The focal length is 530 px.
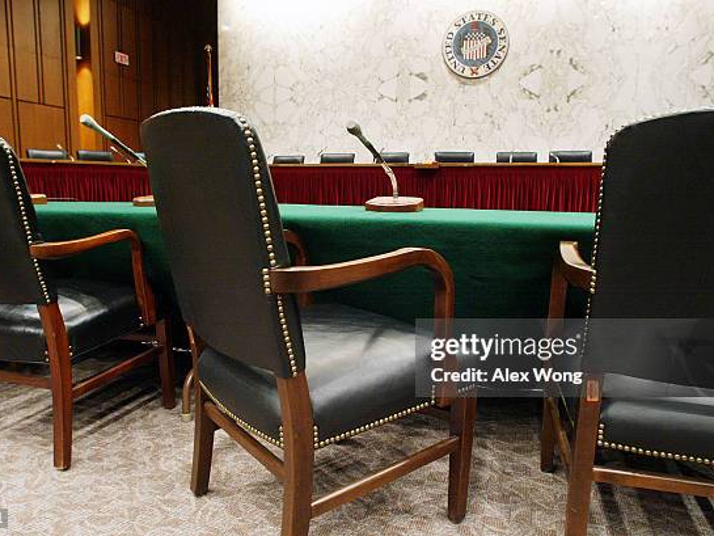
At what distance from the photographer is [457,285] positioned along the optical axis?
1505mm

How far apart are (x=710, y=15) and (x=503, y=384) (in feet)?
17.1

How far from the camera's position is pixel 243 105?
22.3 feet

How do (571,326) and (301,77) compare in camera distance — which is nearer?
(571,326)

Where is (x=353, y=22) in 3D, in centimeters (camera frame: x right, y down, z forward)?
(-5, -287, 615)

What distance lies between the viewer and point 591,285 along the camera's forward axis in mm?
929

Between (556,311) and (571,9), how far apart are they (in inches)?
207

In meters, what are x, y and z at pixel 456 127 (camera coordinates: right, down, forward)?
(1.12, -1.59, 5.98)

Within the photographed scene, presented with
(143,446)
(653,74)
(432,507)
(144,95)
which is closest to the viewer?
(432,507)

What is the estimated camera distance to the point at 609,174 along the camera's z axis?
842 mm

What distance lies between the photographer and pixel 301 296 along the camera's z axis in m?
1.68

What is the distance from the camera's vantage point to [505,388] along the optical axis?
1.95 m

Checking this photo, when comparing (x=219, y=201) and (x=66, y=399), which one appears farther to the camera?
(x=66, y=399)

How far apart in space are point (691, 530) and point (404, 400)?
0.78 meters

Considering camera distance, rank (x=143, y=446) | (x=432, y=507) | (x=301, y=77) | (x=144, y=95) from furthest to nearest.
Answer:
(x=144, y=95), (x=301, y=77), (x=143, y=446), (x=432, y=507)

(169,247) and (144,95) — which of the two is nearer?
(169,247)

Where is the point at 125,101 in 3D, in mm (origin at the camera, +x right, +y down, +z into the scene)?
(-3549, -2546, 7948)

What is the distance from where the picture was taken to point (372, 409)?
103cm

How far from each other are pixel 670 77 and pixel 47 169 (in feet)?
18.5

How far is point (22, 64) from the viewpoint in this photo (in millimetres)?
6377

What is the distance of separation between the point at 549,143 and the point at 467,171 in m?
3.18

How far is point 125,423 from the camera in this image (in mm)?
1756

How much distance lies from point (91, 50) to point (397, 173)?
626 centimetres
